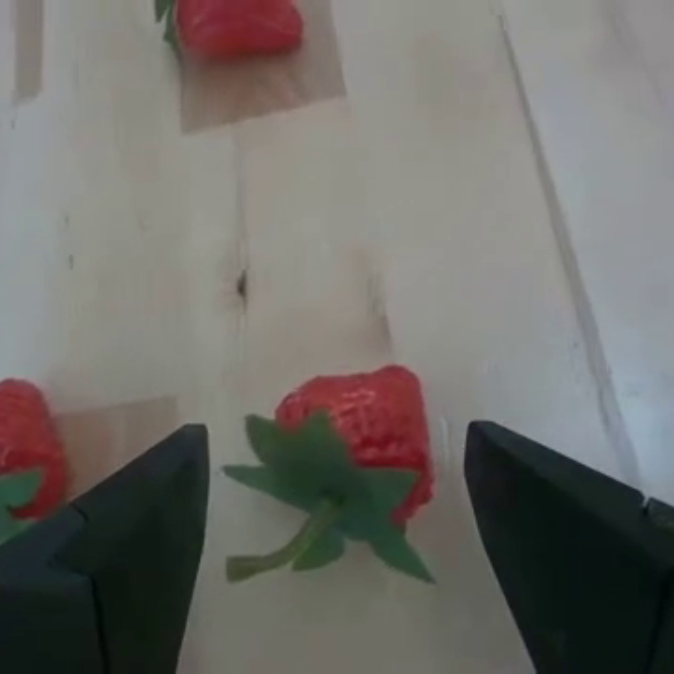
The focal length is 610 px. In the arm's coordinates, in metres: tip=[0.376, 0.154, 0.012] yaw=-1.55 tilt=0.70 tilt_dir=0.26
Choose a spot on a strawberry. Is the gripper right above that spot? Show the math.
Strawberry: at (339, 448)
Going straight down, the gripper lands at: (340, 444)
Error right in the picture ≈ 0.001 m
Error up in the picture ≈ -0.001 m
Picture right, in the arm's axes = (cos(yaw), sin(yaw)) = (cos(-1.55), sin(-1.55)) = (0.021, -1.000)
Picture up, in the arm's axes = (-sin(yaw), cos(yaw)) = (1.000, 0.021)
Move = error right × picture right + error up × picture up = 0.001 × (0.021, -1.000) + (-0.001) × (1.000, 0.021) = (-0.001, -0.001) m
Goal = tip + move = (0.376, 0.154) + (-0.001, -0.001) = (0.375, 0.153) m
Distance to move = √((-0.001)² + (-0.001)²) = 0.001 m
Lined up (within 0.02 m)? 0.001 < 0.02, so yes
